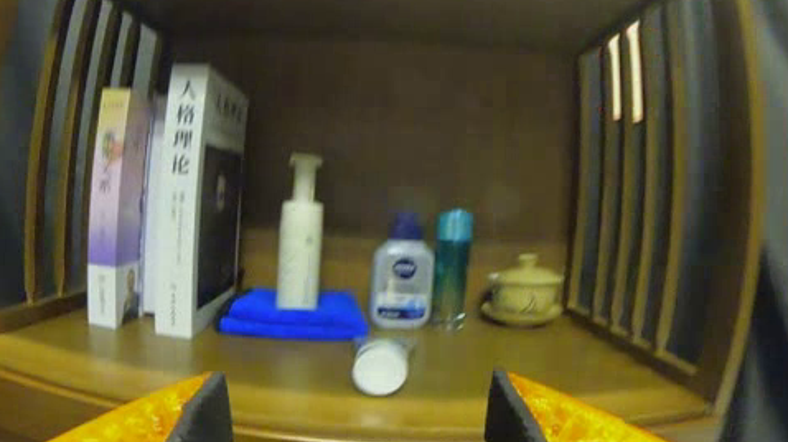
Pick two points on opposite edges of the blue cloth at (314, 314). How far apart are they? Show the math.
Actual size ≈ 12.5 cm
Edge pixels: (227, 312), (362, 316)
Size in pixels = sqrt((362 - 227)^2 + (316 - 312)^2) = 135 px
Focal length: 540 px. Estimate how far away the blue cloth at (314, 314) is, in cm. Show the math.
Distance = focal length * actual size / size in pixels = 540 * 12.5 / 135 = 50.0 cm
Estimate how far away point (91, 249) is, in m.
0.422
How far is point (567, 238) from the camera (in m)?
0.637
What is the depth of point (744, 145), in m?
0.301
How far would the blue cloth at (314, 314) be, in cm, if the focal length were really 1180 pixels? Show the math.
Distance = focal length * actual size / size in pixels = 1180 * 12.5 / 135 = 109.3 cm
